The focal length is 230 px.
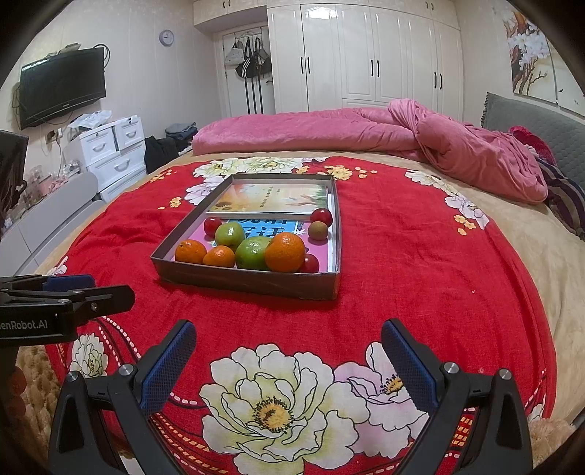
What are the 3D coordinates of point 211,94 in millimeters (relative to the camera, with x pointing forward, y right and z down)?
(2538, -1166, -2381)

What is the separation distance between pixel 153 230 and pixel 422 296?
0.437 meters

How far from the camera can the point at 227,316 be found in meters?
0.217

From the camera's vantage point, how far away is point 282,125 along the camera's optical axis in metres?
0.792

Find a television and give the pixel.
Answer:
[61,88]

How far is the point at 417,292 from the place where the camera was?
0.216m

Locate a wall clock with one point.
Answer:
(166,37)

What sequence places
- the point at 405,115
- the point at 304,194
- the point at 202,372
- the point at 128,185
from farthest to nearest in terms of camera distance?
the point at 128,185 → the point at 405,115 → the point at 304,194 → the point at 202,372

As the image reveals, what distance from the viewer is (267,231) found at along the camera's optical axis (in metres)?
0.328

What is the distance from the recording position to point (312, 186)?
44.4cm

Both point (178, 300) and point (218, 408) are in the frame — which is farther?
point (178, 300)

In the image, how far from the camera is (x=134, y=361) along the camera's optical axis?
168mm

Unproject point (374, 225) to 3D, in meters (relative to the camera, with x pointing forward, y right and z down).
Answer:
(0.320, 0.127, -0.045)

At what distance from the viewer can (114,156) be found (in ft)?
3.415

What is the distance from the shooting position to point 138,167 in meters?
1.288

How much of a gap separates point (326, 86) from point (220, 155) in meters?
2.172

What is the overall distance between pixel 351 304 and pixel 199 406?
0.568ft

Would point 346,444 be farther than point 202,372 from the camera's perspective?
No

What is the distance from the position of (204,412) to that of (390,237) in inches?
12.09
